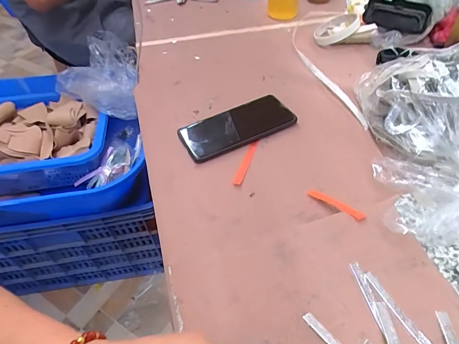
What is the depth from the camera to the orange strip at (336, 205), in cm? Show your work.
Edge pixels: (309, 190), (364, 218)
Physical size across the line of sight ~ 7.0 cm
Size in pixels = sqrt((364 - 309)**2 + (218 - 190)**2) = 62 px
Focal length ~ 330 px
Depth = focal length * physical size / size in pixels = 330 * 7.0 / 62 = 37.3 cm
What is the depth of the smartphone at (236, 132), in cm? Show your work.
Edge pixels: (186, 148), (288, 107)
Physical size across the line of sight ~ 15.8 cm
Size in pixels = sqrt((288 - 186)**2 + (148 - 107)**2) = 110 px
Depth = focal length * physical size / size in pixels = 330 * 15.8 / 110 = 47.4 cm
